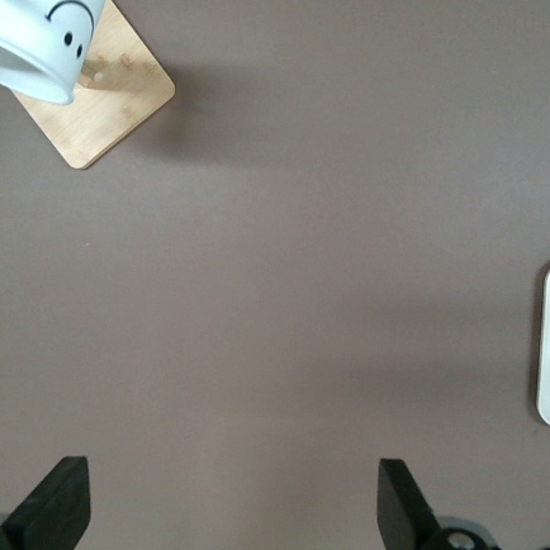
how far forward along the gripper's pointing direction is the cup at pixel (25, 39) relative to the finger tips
approx. 6.7 inches
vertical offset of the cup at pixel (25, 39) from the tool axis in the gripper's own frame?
up 8.5 inches
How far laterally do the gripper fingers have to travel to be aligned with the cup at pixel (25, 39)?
left 5.7 inches
